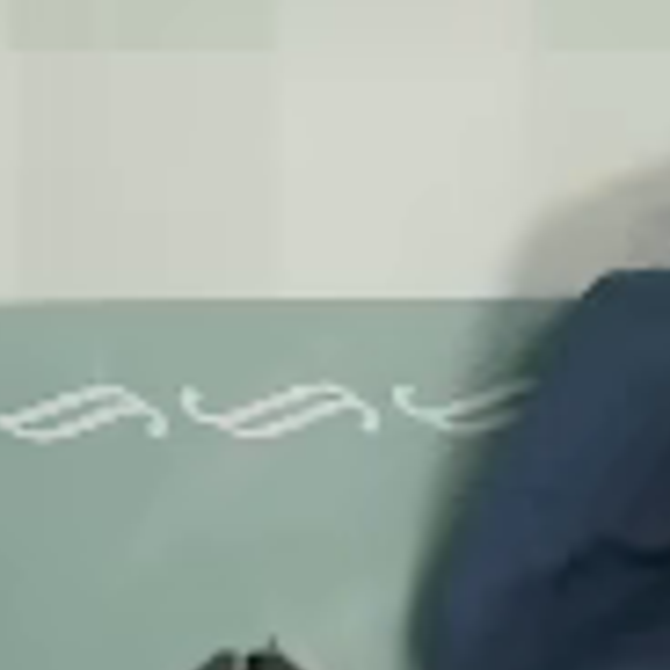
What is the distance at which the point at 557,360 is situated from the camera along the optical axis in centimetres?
29.3

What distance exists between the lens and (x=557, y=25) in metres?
0.282

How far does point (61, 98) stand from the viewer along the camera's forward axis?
276mm

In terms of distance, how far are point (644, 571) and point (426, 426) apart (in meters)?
0.048

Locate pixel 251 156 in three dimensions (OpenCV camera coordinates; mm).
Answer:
(-14, -30, 283)

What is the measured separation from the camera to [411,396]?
29.7 centimetres

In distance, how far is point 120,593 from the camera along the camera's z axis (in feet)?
0.999

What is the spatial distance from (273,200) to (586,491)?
7.5cm

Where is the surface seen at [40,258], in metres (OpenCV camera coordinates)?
(-0.050, -0.013, 0.284)

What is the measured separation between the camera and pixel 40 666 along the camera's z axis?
30.6cm

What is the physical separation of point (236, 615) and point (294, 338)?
0.054 m

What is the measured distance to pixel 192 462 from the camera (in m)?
0.296

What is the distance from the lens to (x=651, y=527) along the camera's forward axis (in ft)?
0.972

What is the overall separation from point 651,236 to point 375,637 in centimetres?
8.9

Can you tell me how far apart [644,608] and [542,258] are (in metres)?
0.067

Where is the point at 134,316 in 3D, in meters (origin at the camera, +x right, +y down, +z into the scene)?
(-0.035, -0.003, 0.287)

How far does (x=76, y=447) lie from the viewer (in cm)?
29.3

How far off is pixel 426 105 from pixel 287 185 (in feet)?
0.088
